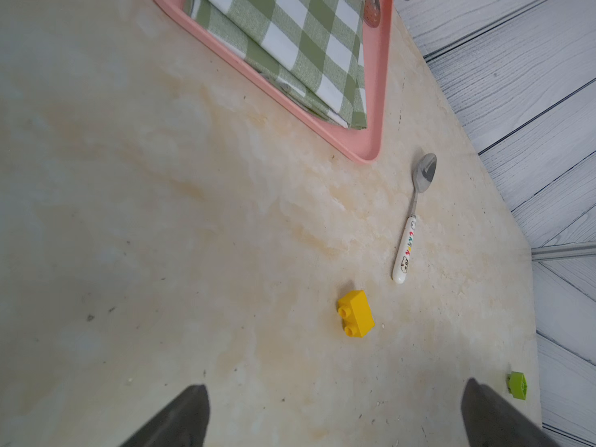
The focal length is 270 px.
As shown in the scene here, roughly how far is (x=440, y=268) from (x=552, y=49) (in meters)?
0.378

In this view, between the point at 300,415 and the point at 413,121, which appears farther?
the point at 413,121

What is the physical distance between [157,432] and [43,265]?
0.094m

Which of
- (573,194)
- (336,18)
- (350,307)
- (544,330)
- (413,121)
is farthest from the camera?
(544,330)

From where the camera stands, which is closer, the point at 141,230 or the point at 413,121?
the point at 141,230

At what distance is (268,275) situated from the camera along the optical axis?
0.189 meters

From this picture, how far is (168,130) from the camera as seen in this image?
0.167m

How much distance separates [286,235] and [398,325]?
0.527 ft

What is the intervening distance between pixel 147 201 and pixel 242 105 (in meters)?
0.090

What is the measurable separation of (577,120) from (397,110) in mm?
403

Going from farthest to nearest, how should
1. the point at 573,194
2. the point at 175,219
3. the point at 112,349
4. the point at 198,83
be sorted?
the point at 573,194
the point at 198,83
the point at 175,219
the point at 112,349

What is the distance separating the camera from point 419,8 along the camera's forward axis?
15.70 inches

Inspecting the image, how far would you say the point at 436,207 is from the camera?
37.3 cm

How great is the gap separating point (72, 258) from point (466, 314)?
447mm

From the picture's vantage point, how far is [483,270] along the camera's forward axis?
458mm

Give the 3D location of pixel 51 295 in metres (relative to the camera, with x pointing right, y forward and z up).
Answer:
(-0.102, 0.126, -0.029)

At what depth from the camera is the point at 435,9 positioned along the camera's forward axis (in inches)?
15.61

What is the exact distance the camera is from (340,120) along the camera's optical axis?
0.244 metres

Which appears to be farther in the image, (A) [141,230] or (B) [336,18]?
(B) [336,18]

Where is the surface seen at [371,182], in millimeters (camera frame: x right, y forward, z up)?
(79, 282, 39)

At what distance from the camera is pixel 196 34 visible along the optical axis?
0.182 meters

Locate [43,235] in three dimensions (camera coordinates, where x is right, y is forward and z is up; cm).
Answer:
(-10.6, 12.8, -0.5)

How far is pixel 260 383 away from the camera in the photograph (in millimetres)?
172
